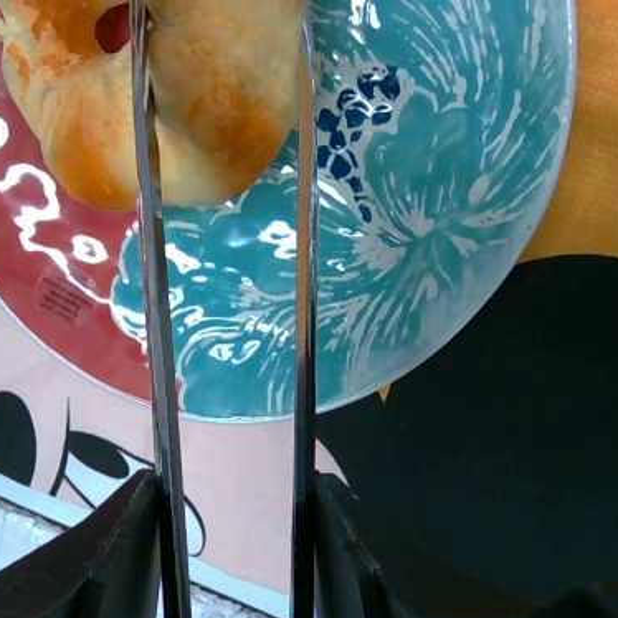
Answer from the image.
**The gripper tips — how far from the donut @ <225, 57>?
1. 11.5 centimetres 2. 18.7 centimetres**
1

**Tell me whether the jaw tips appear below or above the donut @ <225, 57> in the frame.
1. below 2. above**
1

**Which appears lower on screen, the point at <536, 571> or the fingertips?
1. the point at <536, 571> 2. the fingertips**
1

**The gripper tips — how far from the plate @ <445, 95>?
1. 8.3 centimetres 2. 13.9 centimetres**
2

